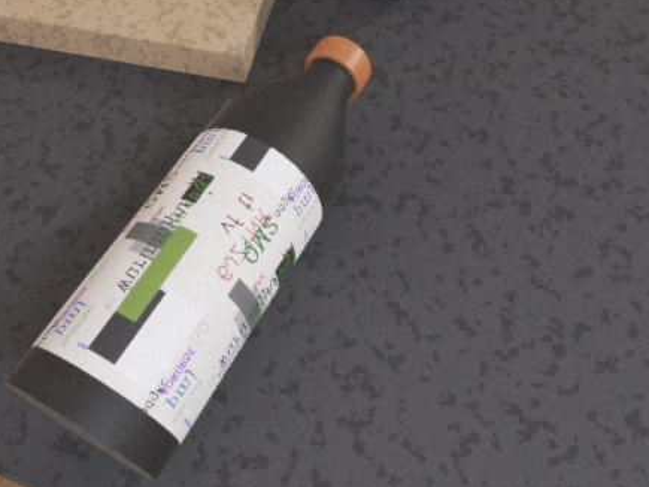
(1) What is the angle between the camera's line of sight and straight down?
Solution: 30°
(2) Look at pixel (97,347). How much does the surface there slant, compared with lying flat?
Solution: 1°
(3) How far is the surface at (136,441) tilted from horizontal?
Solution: 53°
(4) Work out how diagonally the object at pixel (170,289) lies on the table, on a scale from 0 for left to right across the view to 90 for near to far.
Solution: 62°
